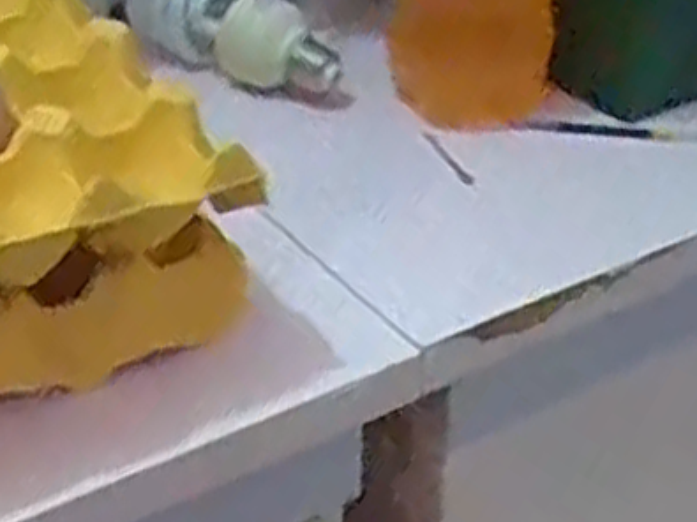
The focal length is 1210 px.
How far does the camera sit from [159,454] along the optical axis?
0.46 m

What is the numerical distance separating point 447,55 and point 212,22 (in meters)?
0.14

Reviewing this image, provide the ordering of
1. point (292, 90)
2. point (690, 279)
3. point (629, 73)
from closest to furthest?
point (690, 279)
point (292, 90)
point (629, 73)

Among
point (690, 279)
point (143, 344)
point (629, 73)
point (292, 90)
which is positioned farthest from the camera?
point (629, 73)

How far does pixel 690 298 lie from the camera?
619 millimetres

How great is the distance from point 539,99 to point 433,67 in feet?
0.25

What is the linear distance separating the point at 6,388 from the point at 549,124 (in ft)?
1.12

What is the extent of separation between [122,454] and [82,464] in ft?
0.05

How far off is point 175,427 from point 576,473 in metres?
0.37

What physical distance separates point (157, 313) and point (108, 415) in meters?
0.04

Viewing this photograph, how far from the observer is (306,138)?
713 millimetres

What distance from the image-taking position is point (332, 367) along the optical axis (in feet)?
1.57

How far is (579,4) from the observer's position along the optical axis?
909 mm

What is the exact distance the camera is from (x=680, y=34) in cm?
87.4

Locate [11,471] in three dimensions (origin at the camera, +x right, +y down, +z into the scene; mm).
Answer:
(-126, 79, 447)

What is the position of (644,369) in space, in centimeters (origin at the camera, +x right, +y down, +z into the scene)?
(16.2, 5.9, 67.7)

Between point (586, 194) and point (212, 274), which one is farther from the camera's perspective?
point (586, 194)

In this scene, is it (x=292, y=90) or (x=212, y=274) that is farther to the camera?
(x=292, y=90)

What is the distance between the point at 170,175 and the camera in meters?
0.43

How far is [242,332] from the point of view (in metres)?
0.48

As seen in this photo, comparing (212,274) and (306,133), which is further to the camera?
(306,133)

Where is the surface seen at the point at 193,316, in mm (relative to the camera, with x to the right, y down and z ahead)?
(-60, 22, 470)

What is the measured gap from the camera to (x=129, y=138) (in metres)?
0.42
